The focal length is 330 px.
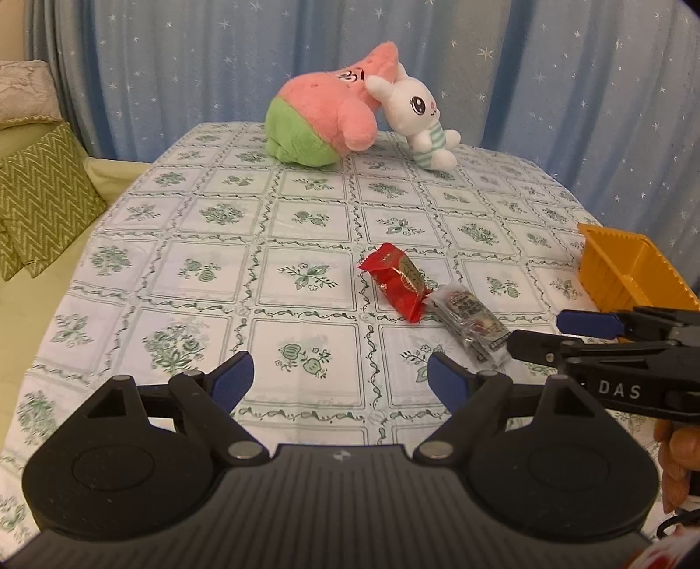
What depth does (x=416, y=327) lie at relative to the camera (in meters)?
0.260

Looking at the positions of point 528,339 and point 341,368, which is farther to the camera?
point 341,368

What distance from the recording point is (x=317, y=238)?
1.068 ft

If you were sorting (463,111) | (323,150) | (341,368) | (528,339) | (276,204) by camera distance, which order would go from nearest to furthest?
(528,339) < (341,368) < (276,204) < (323,150) < (463,111)

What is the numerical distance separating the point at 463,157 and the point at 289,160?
0.349 m

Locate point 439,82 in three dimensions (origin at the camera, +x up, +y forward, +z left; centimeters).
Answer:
(43.4, 61.4, -21.9)

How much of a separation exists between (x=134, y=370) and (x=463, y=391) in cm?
21.4

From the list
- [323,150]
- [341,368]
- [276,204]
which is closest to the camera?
[341,368]

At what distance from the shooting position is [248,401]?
7.76 inches

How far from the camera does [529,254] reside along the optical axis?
35.4 cm

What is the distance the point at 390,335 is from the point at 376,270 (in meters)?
0.052

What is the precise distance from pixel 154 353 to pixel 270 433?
106 mm

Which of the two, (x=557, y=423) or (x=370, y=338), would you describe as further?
(x=370, y=338)

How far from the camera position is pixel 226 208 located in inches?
13.74

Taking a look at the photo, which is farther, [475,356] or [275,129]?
[275,129]

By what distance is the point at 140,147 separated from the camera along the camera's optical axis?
2.980 feet

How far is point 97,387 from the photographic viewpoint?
6.98 inches

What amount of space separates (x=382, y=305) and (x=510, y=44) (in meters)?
0.733

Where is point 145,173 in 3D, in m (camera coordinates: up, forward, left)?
(0.153, 0.402, 0.287)

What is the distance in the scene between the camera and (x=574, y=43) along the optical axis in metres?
0.460

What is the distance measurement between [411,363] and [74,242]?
1.031m

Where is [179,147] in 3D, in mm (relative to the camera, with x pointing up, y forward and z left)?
(220, 478, 275)

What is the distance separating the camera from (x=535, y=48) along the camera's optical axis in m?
0.521
